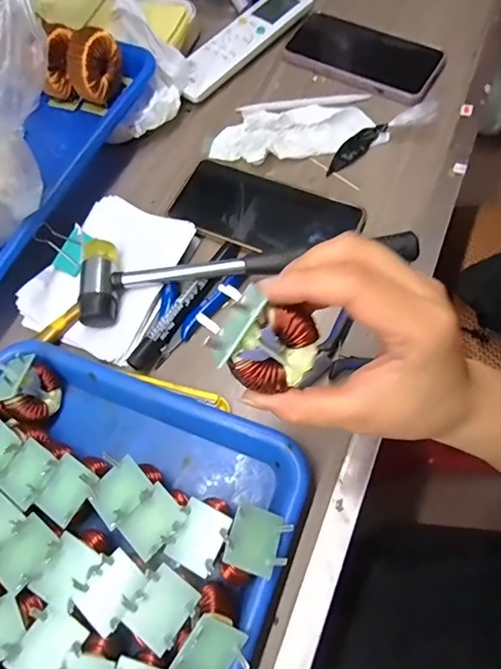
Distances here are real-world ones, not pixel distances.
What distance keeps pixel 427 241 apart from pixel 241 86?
0.852 feet

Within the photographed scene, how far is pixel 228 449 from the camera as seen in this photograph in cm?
31.8

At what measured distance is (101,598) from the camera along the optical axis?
250 mm

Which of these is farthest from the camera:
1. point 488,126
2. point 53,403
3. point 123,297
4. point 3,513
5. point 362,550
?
point 488,126

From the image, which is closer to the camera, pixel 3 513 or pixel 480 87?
pixel 3 513

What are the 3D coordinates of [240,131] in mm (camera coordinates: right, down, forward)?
(-9, -193, 420)

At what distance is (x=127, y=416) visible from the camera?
1.083 feet

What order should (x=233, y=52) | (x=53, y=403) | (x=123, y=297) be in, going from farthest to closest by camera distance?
(x=233, y=52) > (x=123, y=297) > (x=53, y=403)

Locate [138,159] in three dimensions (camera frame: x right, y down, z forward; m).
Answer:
(-0.111, -0.172, 0.432)

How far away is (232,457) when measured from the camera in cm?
31.7

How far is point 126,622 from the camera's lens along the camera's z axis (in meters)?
0.24

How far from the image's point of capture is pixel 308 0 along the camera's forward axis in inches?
19.14

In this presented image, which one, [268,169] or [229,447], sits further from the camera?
[268,169]

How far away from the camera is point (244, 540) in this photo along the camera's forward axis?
0.836 feet

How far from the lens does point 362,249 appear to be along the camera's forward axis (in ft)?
0.61

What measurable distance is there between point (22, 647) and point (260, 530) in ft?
0.47

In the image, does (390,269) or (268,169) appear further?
(268,169)

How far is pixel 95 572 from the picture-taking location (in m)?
0.26

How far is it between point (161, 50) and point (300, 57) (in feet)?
0.49

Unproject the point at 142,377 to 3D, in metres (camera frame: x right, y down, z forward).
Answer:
(-0.082, 0.033, 0.336)

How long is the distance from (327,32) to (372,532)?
517 millimetres

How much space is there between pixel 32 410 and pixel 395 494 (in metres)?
0.32

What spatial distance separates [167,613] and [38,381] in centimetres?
17.7
